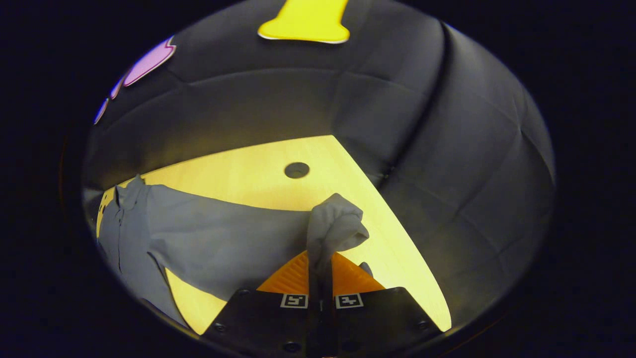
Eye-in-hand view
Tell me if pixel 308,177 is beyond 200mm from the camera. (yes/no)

yes

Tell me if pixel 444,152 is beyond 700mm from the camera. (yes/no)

no

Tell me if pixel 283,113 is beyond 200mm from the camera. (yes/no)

yes

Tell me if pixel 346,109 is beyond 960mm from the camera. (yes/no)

no

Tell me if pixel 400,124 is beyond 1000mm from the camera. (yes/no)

no

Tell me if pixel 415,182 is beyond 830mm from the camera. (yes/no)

no

